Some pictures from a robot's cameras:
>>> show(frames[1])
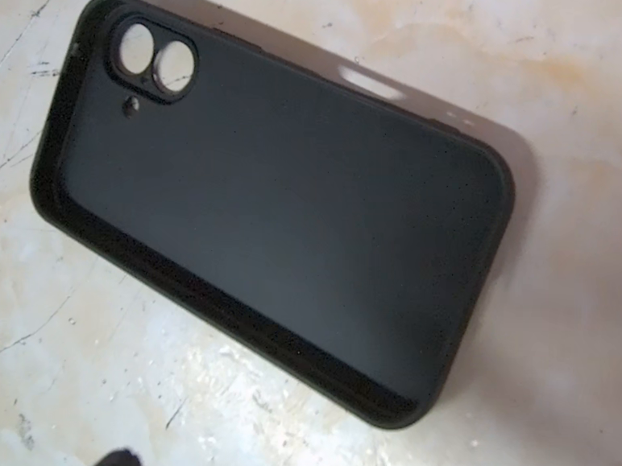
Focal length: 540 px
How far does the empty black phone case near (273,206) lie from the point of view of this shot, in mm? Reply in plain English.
By my estimate, the empty black phone case near (273,206) is 164 mm from the camera.
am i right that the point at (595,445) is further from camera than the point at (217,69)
no
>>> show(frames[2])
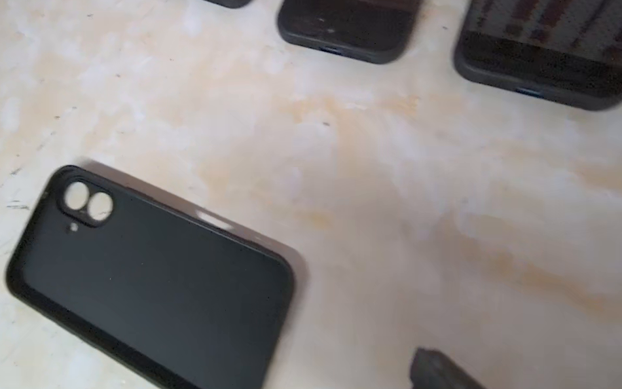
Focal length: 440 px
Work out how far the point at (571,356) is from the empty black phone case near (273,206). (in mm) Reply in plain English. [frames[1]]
The real-world distance between the point at (571,356) and the empty black phone case near (273,206) is approximately 90 mm.
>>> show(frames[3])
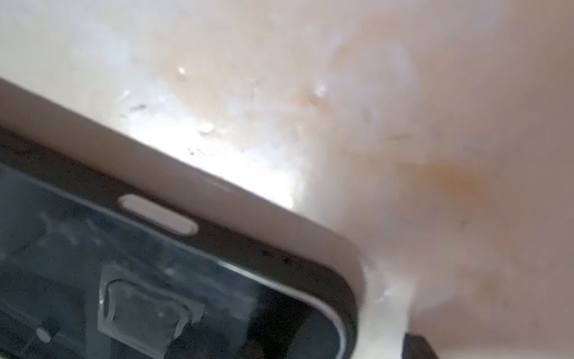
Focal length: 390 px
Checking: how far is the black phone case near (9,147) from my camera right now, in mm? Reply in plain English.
Along the camera's viewing axis, the black phone case near (9,147) is 100 mm out.
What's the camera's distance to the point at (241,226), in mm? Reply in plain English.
The picture puts the point at (241,226) at a depth of 98 mm.
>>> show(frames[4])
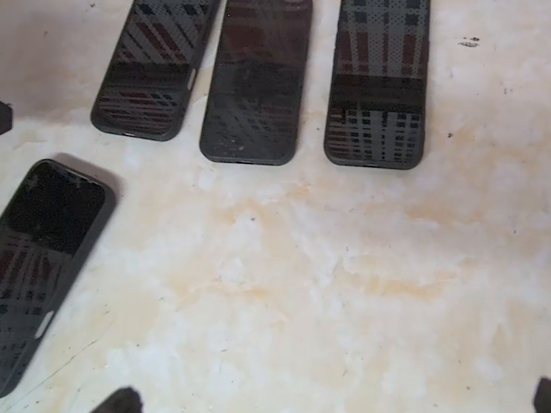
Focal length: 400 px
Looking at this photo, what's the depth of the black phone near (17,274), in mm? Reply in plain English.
The picture puts the black phone near (17,274) at a depth of 325 mm.
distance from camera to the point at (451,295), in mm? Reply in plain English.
The camera is separated from the point at (451,295) by 252 mm.
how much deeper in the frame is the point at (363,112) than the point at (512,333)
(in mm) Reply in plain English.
The extra depth of the point at (363,112) over the point at (512,333) is 55 mm.
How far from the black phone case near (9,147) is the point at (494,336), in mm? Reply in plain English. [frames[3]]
Measured point to point, the point at (494,336) and the black phone case near (9,147) are 123 mm apart.
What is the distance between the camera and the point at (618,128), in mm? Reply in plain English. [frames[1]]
The camera sees the point at (618,128) at a depth of 121 mm.
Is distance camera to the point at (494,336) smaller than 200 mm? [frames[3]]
yes
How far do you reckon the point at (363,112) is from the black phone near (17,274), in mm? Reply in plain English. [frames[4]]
A string stretched from the point at (363,112) to the black phone near (17,274) would measure 274 mm.
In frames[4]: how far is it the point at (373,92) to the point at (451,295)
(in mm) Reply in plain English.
Straight-line distance, the point at (373,92) to the point at (451,295): 148 mm.
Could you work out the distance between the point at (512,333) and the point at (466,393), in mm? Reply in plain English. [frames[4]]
Measured in 3D, the distance from the point at (512,333) to the point at (466,393) is 46 mm.
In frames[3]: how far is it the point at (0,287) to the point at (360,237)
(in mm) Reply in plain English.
The point at (360,237) lies at a distance from the point at (0,287) of about 103 mm.
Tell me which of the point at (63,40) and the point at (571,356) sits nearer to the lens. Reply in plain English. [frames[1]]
Between the point at (63,40) and the point at (571,356), the one that comes first in depth is the point at (571,356).
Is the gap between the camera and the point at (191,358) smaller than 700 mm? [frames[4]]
yes
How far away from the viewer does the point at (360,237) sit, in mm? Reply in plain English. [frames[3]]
The point at (360,237) is at a depth of 90 mm.
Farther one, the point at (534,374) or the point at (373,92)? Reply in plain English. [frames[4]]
Given the point at (534,374) and the point at (373,92), the farther one from the lens is the point at (373,92).
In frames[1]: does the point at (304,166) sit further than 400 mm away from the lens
no
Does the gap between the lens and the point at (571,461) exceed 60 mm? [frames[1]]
yes
